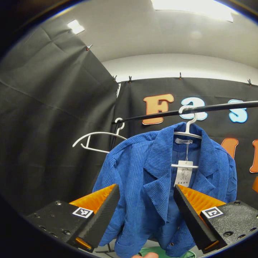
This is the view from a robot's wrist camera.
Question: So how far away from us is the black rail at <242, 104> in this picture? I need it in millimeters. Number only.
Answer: 170

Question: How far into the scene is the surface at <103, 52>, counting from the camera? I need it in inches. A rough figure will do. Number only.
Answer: 67

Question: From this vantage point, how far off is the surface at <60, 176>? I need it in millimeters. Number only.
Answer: 554

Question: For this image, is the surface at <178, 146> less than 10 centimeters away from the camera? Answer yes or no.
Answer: no

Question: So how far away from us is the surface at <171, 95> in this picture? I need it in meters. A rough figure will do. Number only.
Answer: 0.88

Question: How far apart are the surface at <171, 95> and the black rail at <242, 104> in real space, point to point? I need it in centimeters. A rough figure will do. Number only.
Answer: 76

